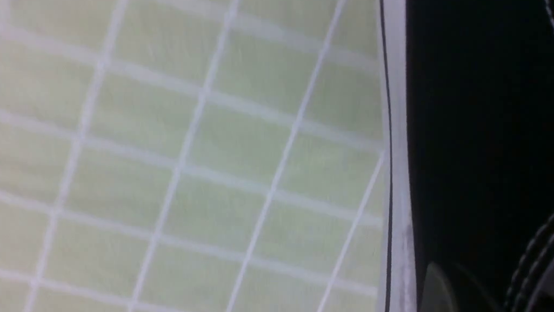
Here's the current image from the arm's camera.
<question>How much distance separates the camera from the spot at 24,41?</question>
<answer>about 22.6 cm</answer>
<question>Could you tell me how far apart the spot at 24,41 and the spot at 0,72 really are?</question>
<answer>about 1.8 cm</answer>
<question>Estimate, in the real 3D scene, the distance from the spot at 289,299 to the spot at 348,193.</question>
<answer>about 6.4 cm</answer>
